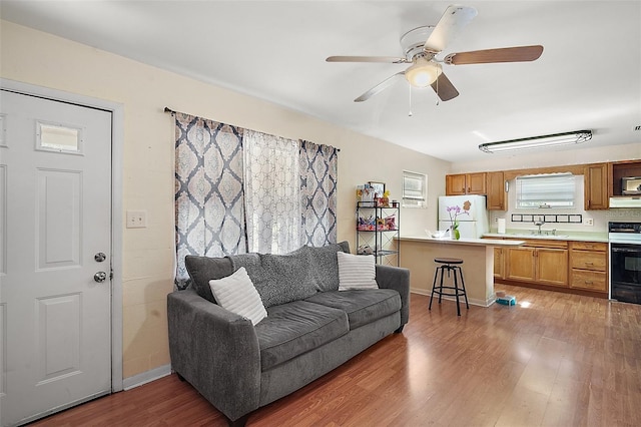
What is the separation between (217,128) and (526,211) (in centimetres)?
582

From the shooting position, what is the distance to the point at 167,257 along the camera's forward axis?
8.28 ft

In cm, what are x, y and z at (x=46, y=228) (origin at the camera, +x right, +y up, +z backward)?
(-178, -9, -201)

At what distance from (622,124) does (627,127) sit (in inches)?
9.0

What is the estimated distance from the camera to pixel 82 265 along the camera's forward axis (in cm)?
214

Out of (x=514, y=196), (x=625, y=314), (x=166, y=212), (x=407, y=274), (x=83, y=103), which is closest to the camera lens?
(x=83, y=103)

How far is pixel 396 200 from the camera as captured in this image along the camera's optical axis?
509cm

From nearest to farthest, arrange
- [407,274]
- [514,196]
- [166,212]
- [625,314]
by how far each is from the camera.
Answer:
[166,212], [407,274], [625,314], [514,196]

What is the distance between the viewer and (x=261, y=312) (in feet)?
7.79

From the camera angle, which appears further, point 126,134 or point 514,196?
point 514,196

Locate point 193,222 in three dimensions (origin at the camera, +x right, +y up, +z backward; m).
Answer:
(-1.09, -0.07, -2.66)

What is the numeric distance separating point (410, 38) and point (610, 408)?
9.02 ft

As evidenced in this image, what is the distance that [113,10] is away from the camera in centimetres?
179

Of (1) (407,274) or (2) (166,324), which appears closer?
(2) (166,324)

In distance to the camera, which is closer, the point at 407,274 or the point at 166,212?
the point at 166,212

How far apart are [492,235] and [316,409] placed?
5.06m

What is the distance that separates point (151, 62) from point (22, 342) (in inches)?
82.7

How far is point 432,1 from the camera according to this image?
1.70 metres

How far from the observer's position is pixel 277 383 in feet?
6.52

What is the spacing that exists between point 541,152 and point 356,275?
4.57 metres

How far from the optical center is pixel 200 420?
6.37 feet

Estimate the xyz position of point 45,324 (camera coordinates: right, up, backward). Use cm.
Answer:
(-178, -72, -200)

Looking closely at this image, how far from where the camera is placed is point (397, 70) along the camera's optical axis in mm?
2525
